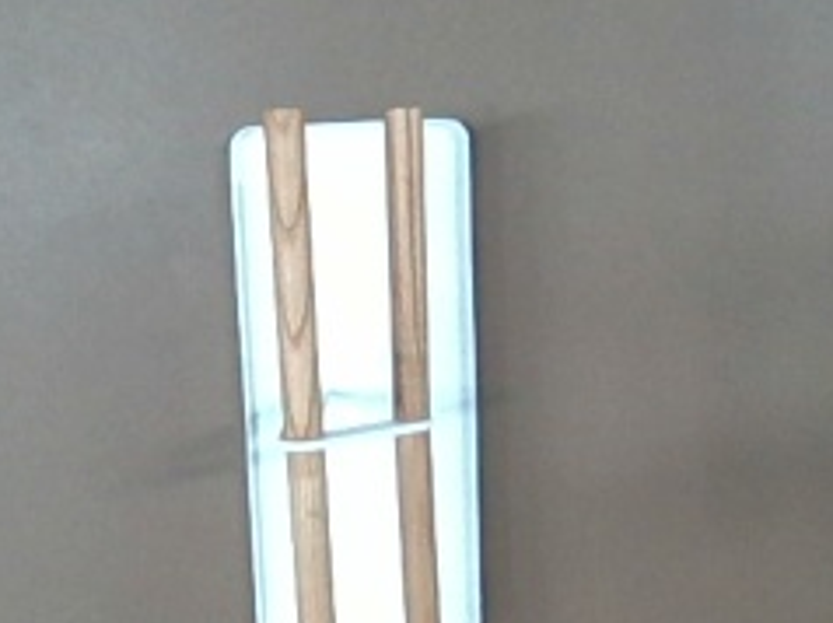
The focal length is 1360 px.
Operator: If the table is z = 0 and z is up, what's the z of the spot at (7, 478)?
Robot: 0.0 cm
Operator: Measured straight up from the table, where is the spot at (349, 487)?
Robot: 5.7 cm
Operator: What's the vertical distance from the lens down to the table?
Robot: 62.2 cm
